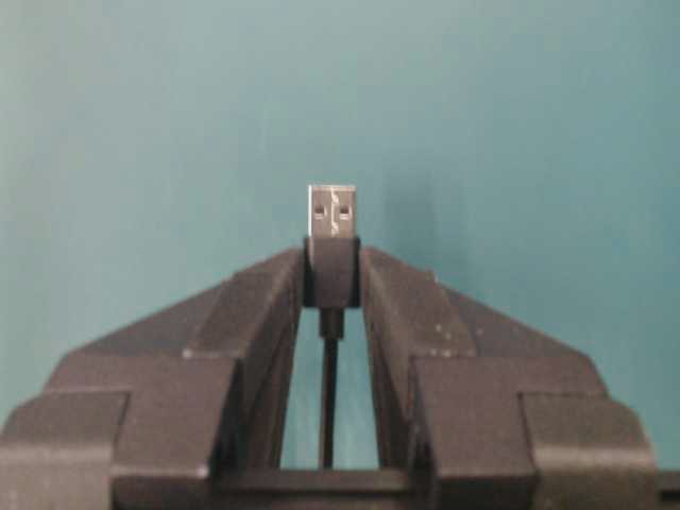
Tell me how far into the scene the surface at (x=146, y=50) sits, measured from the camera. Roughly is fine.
Somewhere near 21 centimeters.
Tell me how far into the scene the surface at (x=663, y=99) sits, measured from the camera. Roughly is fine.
Somewhere near 21 centimeters.
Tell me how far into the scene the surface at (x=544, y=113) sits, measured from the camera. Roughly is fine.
Somewhere near 21 centimeters.
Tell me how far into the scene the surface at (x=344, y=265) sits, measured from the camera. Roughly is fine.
Somewhere near 16 centimeters.
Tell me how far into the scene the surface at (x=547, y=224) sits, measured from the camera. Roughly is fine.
Somewhere near 21 centimeters.
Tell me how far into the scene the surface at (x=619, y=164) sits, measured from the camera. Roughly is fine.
Somewhere near 21 centimeters.
